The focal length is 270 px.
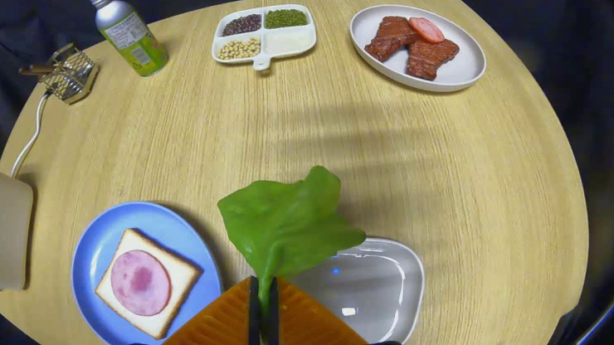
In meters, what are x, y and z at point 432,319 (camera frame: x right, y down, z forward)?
(0.129, 0.161, 0.207)

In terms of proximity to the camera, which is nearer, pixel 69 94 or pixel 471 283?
pixel 471 283

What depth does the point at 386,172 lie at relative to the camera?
10.77 inches

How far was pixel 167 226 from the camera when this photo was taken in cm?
24.8

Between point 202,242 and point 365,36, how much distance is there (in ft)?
1.203

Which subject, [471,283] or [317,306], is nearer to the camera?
[317,306]

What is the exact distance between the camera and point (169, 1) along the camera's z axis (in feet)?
1.573

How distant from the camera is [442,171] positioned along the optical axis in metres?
0.267

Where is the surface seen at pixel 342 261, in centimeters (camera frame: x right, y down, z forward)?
(3.4, 9.1, 23.1)

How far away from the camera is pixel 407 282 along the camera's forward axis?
0.219m

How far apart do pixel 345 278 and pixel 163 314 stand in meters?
0.180

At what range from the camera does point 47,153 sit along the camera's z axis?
336mm

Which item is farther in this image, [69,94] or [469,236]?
[69,94]

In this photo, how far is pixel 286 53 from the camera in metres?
0.331

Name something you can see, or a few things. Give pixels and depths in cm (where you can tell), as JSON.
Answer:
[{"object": "metal bottle", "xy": [129, 32], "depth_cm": 28.1}, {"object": "table", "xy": [308, 128], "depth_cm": 30.2}, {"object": "small wire basket", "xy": [69, 75]}, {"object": "round blue plate", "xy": [100, 252], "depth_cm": 24.0}, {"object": "leafy greens", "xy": [287, 223], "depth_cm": 15.0}]

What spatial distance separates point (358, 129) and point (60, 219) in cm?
44.4

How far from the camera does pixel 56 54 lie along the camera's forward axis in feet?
1.056

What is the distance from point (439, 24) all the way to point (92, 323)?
678 mm
